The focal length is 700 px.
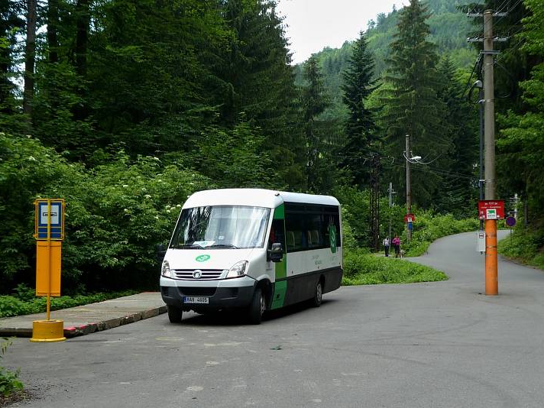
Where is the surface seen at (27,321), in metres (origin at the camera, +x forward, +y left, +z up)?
(13.59, 4.73, -2.27)

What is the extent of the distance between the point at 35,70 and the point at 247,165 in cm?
923

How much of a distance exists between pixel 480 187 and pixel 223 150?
16.3 m

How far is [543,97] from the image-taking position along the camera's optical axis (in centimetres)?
2600

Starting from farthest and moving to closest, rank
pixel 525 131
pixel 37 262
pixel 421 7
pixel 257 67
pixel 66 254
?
1. pixel 421 7
2. pixel 257 67
3. pixel 525 131
4. pixel 66 254
5. pixel 37 262

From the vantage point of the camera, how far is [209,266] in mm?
13463

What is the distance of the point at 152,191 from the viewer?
2209 centimetres

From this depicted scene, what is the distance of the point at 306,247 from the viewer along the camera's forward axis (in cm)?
1690

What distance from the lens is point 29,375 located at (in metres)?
8.65

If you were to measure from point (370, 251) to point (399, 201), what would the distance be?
1660cm

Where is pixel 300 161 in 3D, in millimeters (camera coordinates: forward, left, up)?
(54766, -2247, 3323)

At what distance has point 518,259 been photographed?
4154 cm

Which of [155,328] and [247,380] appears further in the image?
[155,328]

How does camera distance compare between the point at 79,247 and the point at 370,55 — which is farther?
the point at 370,55

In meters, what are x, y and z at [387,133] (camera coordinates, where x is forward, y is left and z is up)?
(72.66, -12.05, 7.35)

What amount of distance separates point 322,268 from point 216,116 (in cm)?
2072

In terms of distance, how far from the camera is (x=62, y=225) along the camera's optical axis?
39.8 ft

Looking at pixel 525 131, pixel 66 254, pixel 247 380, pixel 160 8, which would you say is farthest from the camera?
pixel 160 8

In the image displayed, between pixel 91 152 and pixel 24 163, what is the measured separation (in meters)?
11.2

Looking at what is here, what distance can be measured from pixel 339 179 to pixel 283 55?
21386 mm

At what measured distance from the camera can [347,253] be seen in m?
39.2

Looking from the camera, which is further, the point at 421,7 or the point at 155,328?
the point at 421,7

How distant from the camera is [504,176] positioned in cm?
3622
